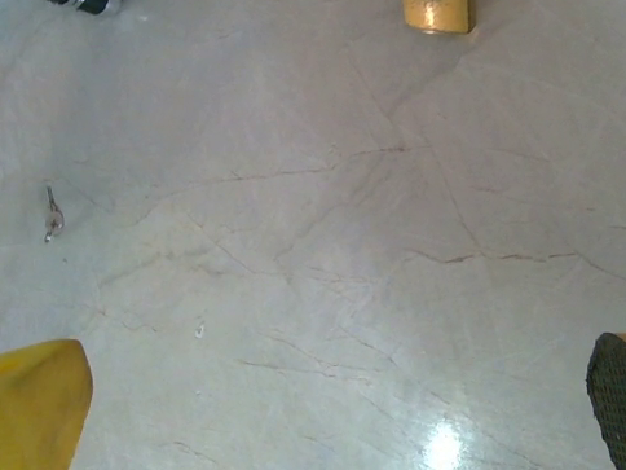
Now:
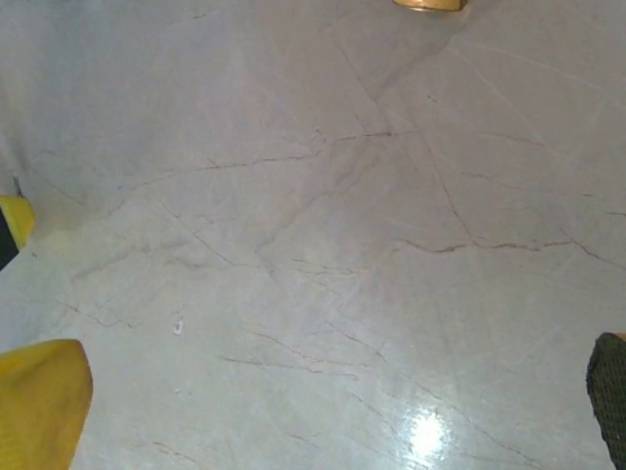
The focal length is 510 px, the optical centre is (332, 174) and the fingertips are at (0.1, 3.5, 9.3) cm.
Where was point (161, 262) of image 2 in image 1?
[184, 268]
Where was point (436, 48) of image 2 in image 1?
[446, 68]
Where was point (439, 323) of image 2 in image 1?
[448, 330]
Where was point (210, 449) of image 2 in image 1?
[228, 450]
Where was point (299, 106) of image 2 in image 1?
[316, 122]
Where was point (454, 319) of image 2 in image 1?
[462, 326]
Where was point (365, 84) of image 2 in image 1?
[379, 102]
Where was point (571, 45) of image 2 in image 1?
[573, 66]
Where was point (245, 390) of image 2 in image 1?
[262, 393]
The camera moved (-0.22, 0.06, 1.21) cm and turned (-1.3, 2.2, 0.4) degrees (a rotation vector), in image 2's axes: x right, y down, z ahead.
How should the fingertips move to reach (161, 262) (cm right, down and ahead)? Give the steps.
Same point in image 1: (184, 268)
Lens distortion: small
Without the rotation = (184, 268) rotated by (1.3, -2.2, -0.4) degrees = (164, 258)
Shift in y = 258 - 262 = -4 px, too small to triangulate
Depth: about 28.3 cm
Right of the camera = (x - centre x) * depth / focal length = (161 - 332) * 28.3 / 510 = -9.5 cm
Down from the camera = (y - centre y) * depth / focal length = (262 - 174) * 28.3 / 510 = 4.9 cm
Offset = (right, down, depth) - fingertips = (-9.5, 4.9, 28.3) - (0.1, 3.5, 9.3) = (-9.6, 1.4, 19.0) cm
If I closed now, would that point be between the fingertips? no
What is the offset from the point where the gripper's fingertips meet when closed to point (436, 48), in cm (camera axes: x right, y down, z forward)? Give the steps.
Same point in image 1: (446, 68)
Lens distortion: small
Without the rotation = (446, 68) rotated by (1.3, -2.2, -0.4) degrees = (425, 56)
Shift in x = 425 - 436 = -11 px
Pixels from centre = 425 - 332 = 93 px
Depth = (focal length * move right - pixels from centre * move ahead) / shift = (510 * (-0.22) - 93 * 1.21) / (-11) = (-112.2 - 112.53) / (-11) = -224.73 / (-11) = 20.4 cm
Right of the camera = (x - centre x) * depth / focal length = (436 - 332) * 20.4 / 510 = 4.2 cm
Down from the camera = (y - centre y) * depth / focal length = (48 - 174) * 20.4 / 510 = -5.0 cm
Offset = (right, down, depth) - fingertips = (4.2, -5.0, 20.4) - (0.1, 3.5, 9.3) = (4.1, -8.5, 11.1) cm
If I closed now, would that point be between the fingertips? no
